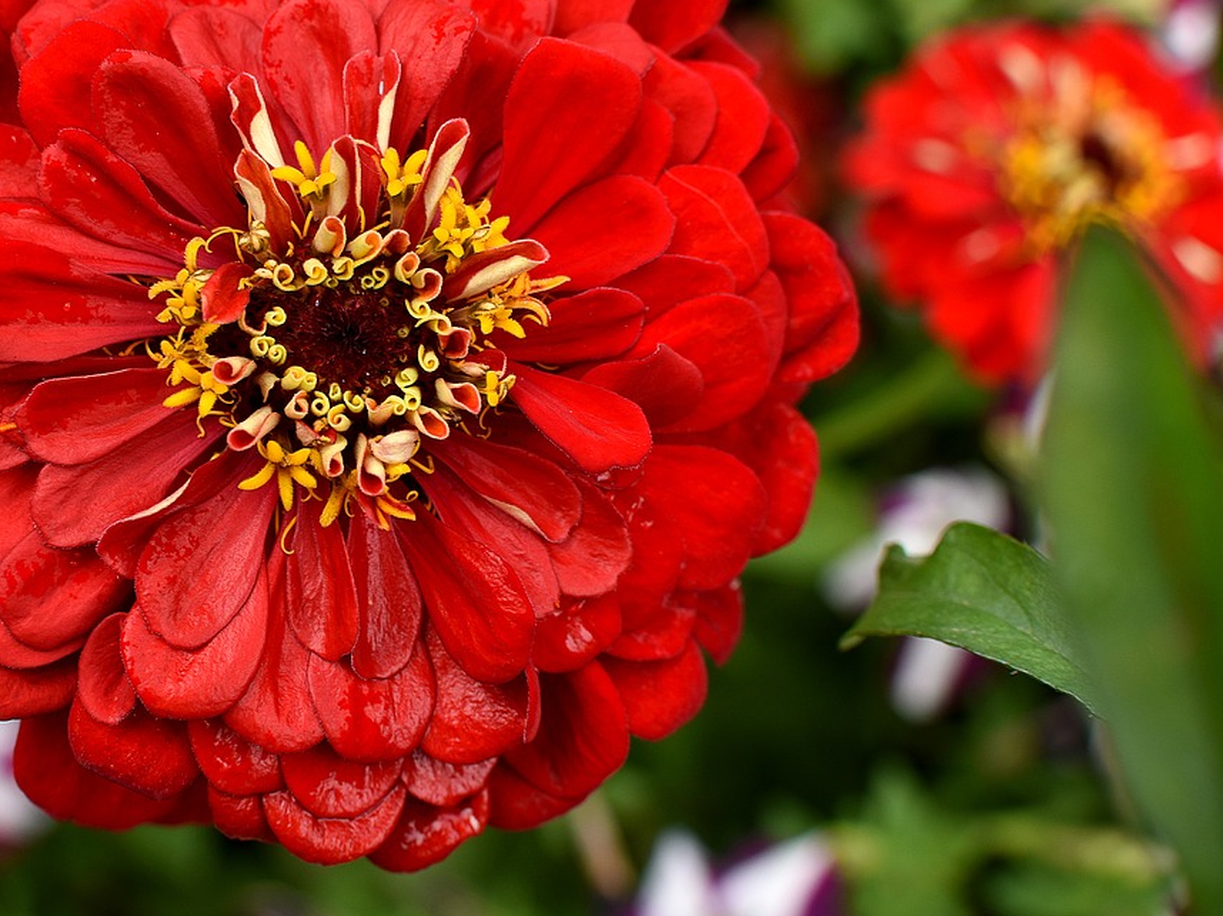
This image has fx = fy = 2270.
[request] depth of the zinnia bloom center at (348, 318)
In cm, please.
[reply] 22.7 centimetres
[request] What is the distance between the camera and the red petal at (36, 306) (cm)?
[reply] 21.4 centimetres
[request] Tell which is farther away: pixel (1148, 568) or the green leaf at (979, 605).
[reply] The green leaf at (979, 605)
